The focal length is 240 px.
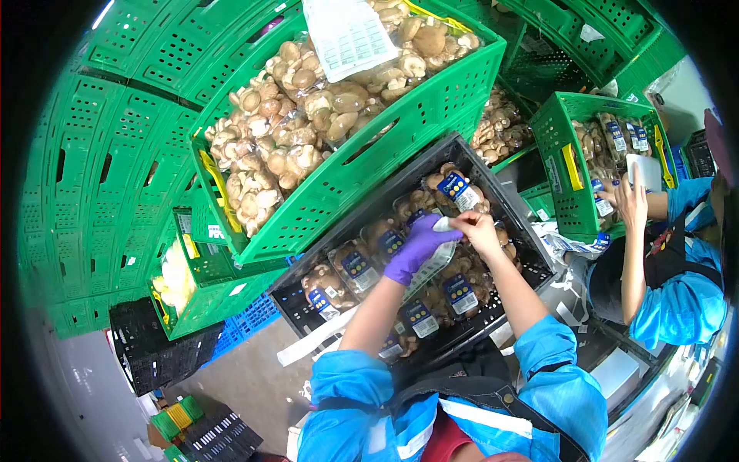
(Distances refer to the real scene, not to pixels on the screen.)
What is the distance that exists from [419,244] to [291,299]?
1.332 ft

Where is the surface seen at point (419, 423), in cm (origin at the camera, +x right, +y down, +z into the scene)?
(4.1, 18.5, 19.4)

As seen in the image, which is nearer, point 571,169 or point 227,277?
point 571,169

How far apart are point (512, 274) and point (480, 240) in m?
0.09

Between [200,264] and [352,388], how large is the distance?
78.1cm

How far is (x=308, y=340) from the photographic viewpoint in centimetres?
53.8

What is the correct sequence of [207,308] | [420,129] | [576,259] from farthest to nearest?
[207,308]
[576,259]
[420,129]

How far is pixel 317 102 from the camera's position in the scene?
33.3cm

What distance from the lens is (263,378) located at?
1547 mm

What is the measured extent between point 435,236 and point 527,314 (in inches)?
8.73

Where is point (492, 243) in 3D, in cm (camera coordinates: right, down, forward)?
(20.1, -0.5, 39.0)

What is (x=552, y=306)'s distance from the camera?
933mm

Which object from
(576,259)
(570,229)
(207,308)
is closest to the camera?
(570,229)

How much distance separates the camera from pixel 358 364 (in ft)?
0.96

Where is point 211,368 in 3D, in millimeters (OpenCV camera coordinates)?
(-1621, 1172, 1632)

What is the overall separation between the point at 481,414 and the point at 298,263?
46.3 cm

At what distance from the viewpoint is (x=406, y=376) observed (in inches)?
19.91

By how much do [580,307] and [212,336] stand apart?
231.0cm

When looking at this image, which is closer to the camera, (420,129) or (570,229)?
(420,129)

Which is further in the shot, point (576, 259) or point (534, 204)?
point (534, 204)

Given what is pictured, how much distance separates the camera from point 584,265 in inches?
26.87

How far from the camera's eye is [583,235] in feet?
1.40

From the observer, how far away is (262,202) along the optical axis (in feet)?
1.16
